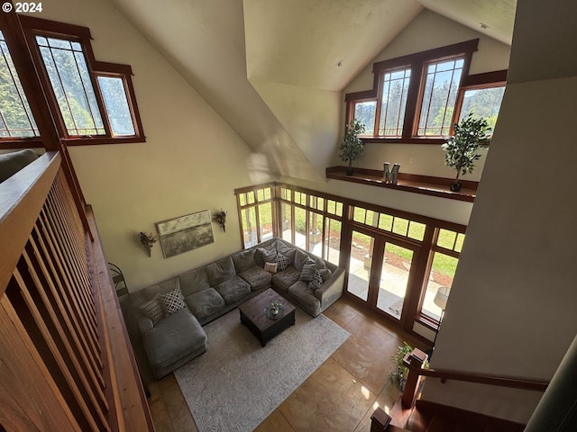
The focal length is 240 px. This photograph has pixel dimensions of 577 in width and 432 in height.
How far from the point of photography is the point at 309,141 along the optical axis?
4477 millimetres

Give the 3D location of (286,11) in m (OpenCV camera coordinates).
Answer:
(-0.02, -2.21, 2.55)

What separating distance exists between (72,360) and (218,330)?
15.0 feet

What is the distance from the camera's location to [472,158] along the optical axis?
3.11 meters

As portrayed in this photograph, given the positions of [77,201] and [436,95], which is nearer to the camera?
[77,201]

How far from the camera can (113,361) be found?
4.18 ft

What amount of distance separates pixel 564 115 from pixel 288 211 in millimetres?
5746

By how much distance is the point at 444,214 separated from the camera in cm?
357

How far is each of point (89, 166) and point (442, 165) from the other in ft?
19.1

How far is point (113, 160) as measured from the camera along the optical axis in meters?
4.27

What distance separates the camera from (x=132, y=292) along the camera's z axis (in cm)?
489

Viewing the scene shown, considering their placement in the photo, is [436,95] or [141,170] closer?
[436,95]

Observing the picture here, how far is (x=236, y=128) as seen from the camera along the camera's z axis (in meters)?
5.40

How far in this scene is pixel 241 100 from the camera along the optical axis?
4.05 m

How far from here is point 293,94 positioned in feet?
12.6

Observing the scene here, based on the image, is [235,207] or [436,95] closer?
[436,95]

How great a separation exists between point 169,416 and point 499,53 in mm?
6626

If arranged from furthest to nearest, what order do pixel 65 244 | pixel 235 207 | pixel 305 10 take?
pixel 235 207, pixel 305 10, pixel 65 244

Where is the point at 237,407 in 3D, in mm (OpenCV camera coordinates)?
(-758, 2852, 3521)

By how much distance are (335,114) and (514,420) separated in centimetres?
478

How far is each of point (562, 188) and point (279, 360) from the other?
14.1 ft

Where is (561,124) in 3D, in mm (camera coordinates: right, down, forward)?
(1731, -581, 1502)

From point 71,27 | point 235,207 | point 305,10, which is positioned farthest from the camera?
point 235,207
